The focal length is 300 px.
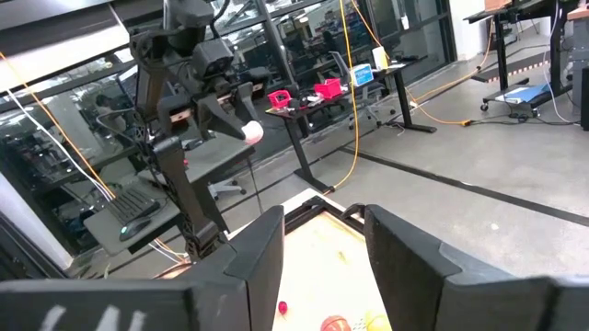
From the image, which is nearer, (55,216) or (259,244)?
(259,244)

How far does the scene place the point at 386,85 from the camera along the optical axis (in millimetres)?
4682

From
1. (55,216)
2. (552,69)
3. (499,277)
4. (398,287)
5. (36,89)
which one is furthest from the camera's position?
(55,216)

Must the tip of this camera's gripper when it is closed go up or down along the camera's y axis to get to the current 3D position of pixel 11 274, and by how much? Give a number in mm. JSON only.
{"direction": "down", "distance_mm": 203}

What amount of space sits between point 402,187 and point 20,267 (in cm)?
236.7

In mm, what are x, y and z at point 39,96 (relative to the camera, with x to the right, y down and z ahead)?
(-2691, -726, 3040)

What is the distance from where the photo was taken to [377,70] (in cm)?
284.2

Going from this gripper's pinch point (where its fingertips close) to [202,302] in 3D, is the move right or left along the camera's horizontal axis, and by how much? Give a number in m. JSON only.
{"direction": "left", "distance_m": 0.023}

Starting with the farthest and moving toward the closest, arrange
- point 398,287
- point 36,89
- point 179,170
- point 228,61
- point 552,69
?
point 36,89, point 552,69, point 179,170, point 228,61, point 398,287

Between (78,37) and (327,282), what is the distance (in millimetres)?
3625

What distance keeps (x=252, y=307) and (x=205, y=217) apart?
0.764 meters

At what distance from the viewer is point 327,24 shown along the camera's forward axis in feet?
13.078

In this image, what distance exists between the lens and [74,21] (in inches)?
115.71

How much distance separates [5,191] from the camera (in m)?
2.893

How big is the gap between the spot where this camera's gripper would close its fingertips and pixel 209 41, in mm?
439

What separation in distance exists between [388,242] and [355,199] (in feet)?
8.316

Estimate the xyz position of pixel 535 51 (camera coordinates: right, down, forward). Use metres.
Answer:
(3.177, -1.557, 4.011)

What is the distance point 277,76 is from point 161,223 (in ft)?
9.748

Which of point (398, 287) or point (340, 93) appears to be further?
point (340, 93)

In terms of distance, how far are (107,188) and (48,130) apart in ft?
2.737

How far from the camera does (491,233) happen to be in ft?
5.777

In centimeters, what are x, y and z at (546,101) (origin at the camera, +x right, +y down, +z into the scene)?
(239.5, -63.6, 288.7)

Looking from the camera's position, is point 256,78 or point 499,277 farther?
point 256,78

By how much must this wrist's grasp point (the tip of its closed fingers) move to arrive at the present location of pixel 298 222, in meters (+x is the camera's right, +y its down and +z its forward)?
(-0.017, 0.153, 0.815)

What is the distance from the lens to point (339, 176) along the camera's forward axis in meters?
3.060

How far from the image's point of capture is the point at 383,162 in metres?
3.016

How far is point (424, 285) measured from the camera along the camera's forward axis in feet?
0.213
